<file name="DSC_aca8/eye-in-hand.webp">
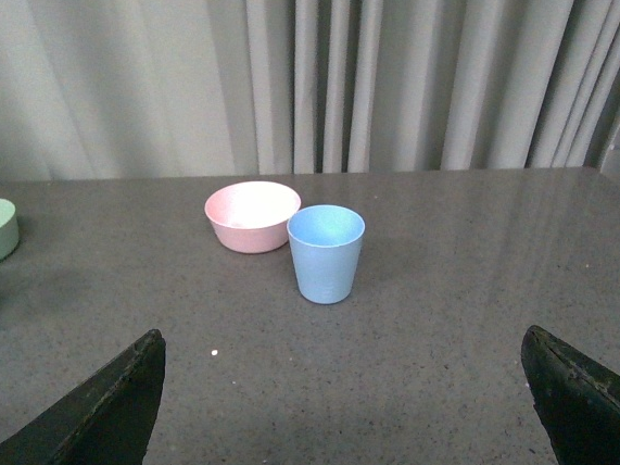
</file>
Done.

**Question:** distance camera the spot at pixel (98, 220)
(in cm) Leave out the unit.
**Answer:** 60.2

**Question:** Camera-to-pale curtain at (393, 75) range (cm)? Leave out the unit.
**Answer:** 65.3

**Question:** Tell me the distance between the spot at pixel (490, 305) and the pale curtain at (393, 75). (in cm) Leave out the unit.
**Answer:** 37.9

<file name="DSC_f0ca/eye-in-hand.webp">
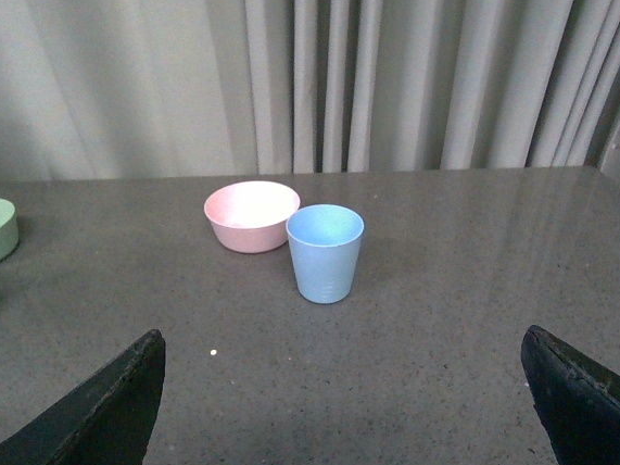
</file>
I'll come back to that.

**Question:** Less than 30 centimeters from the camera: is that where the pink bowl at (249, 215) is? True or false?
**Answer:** False.

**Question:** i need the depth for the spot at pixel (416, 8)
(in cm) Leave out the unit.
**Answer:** 59.6

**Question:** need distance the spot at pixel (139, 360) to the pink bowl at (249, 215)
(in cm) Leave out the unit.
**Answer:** 51.6

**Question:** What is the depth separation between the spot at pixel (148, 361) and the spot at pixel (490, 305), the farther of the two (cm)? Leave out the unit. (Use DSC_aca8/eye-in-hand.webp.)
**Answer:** 35.8

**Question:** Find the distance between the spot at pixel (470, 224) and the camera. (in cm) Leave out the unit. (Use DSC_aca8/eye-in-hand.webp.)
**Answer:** 58.2

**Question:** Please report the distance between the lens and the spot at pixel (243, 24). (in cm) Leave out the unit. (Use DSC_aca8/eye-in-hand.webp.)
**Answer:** 59.8

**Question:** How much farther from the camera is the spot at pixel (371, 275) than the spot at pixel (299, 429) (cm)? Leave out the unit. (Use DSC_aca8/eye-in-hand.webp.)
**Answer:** 16.2

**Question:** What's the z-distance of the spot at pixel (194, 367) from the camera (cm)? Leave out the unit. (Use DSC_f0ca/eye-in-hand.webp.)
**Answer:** 38.0

